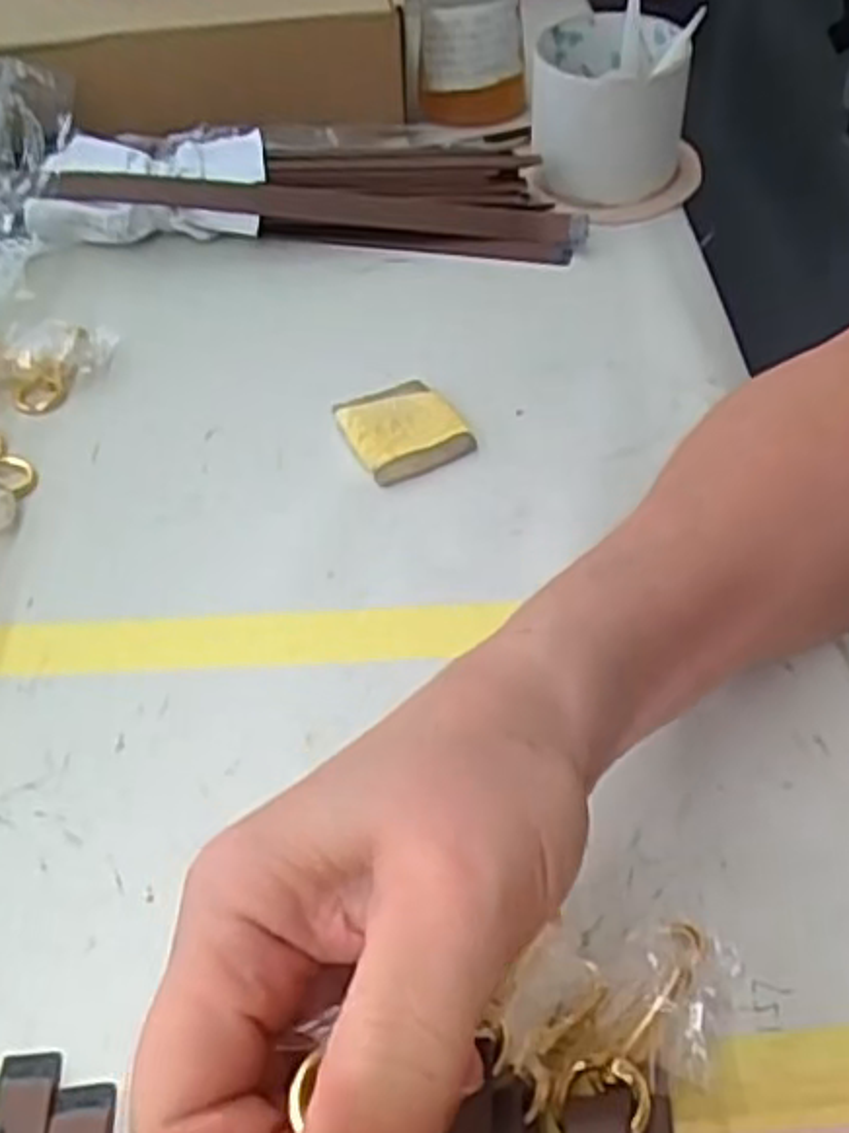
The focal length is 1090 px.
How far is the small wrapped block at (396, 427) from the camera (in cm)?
45.9
